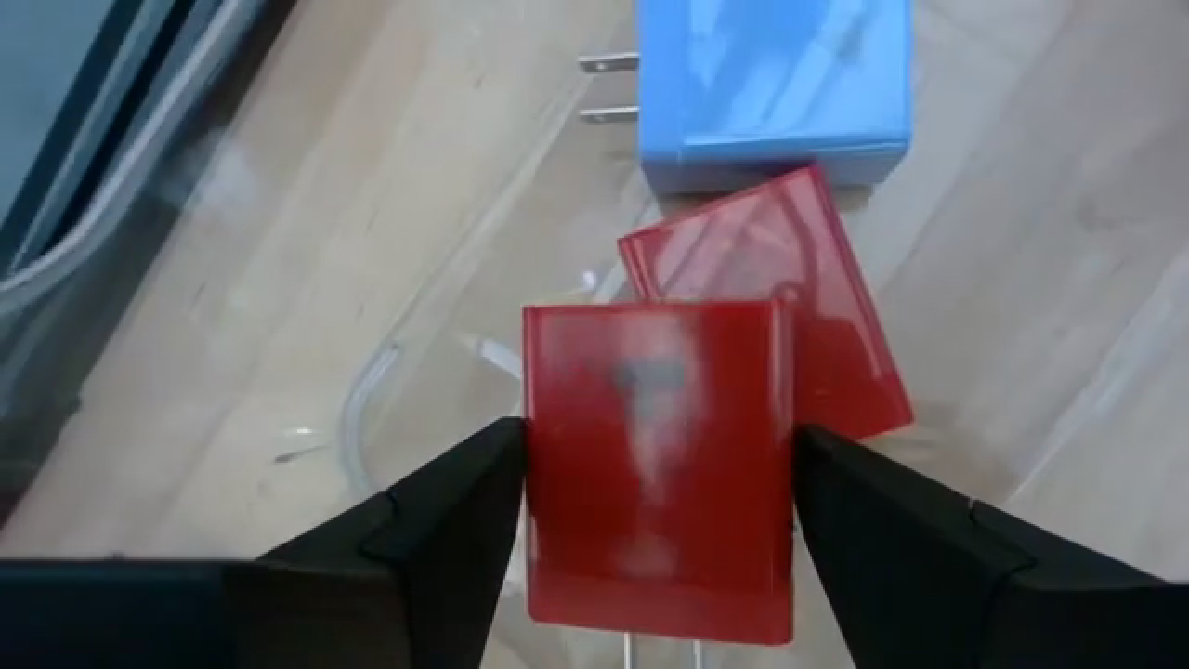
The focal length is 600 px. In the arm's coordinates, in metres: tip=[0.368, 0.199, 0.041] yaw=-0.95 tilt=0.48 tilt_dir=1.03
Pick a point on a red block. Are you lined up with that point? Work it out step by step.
Red block: pixel (649, 463)
Spot straight below the gripper: (655, 445)
Gap right in the picture ≈ 0.001 m
Gap up in the picture ≈ -0.002 m
Picture right, in the arm's axes = (cos(yaw), sin(yaw)) = (cos(-0.95), sin(-0.95)) = (0.582, -0.813)
Picture up, in the arm's axes = (-sin(yaw), cos(yaw)) = (0.813, 0.582)
Move = gap right · picture right + gap up · picture up = 0.001 · (0.582, -0.813) + (-0.002) · (0.813, 0.582) = (-0.001, -0.002) m
Goal = tip + move = (0.368, 0.199) + (-0.001, -0.002) = (0.367, 0.197) m
Length of the move = √((-0.001)² + (-0.002)²) = 0.002 m
Lined up (within 0.02 m)? 0.002 < 0.02, so yes
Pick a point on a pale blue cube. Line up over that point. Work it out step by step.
Pale blue cube: pixel (771, 84)
Spot straight below the gripper: (655, 445)
Gap right in the picture ≈ 0.024 m
Gap up in the picture ≈ 0.073 m
Picture right, in the arm's axes = (cos(yaw), sin(yaw)) = (cos(-0.95), sin(-0.95)) = (0.582, -0.813)
Picture up, in the arm's axes = (-sin(yaw), cos(yaw)) = (0.813, 0.582)
Move = gap right · picture right + gap up · picture up = 0.024 · (0.582, -0.813) + 0.073 · (0.813, 0.582) = (0.073, 0.023) m
Goal = tip + move = (0.368, 0.199) + (0.073, 0.023) = (0.441, 0.222) m
Length of the move = √(0.073² + 0.023²) = 0.077 m
Already lined up (within 0.02 m)? 0.077 ≥ 0.02, so no
